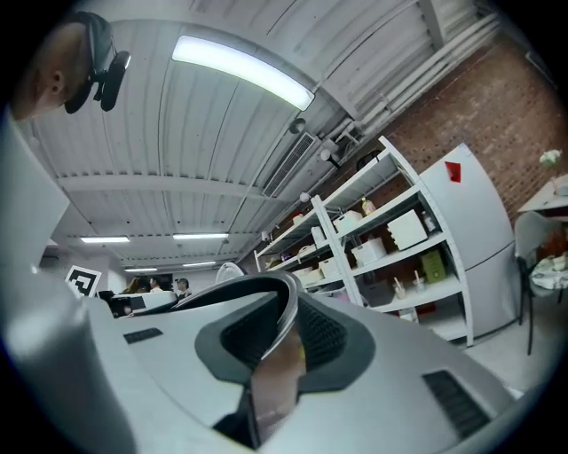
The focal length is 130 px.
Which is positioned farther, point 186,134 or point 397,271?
point 397,271

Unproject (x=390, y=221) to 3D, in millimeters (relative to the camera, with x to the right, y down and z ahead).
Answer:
(1280, -86, 1422)

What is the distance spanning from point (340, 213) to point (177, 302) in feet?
6.627

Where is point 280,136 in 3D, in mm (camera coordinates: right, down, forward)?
(-89, -1090, 1403)

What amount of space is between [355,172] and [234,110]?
1764mm

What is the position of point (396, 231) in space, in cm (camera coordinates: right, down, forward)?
(91.0, 3.2, 94.4)

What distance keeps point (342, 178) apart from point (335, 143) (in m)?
0.564

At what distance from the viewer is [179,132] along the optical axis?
1.082 meters

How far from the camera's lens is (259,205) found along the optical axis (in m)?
2.959

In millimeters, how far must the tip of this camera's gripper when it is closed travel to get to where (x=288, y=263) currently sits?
1993

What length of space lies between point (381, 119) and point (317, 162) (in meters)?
1.051

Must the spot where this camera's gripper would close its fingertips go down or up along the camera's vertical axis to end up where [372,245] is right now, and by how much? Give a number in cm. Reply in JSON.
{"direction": "down", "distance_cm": 11.8}

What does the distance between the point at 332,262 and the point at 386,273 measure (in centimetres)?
77.8

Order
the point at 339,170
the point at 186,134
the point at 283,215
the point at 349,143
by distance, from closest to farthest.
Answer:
the point at 186,134 → the point at 349,143 → the point at 339,170 → the point at 283,215

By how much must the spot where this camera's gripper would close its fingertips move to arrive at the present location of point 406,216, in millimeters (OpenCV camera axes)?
(968, -144, 762)

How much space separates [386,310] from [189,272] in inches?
231.25

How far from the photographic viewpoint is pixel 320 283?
1537 mm

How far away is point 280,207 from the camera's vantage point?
3.201 m

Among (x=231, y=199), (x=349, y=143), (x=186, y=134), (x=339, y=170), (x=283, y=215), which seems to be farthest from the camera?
(x=283, y=215)

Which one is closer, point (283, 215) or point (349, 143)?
point (349, 143)

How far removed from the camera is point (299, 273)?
180.8cm

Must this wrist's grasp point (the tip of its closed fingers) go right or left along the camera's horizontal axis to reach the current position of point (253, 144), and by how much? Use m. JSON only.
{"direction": "left", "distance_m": 0.454}

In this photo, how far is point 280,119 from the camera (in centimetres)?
138.2

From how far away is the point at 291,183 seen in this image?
2.105 m

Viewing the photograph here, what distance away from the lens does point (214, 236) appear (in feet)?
8.960

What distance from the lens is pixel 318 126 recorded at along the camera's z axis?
5.182 feet

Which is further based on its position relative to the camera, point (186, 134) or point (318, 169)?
point (318, 169)
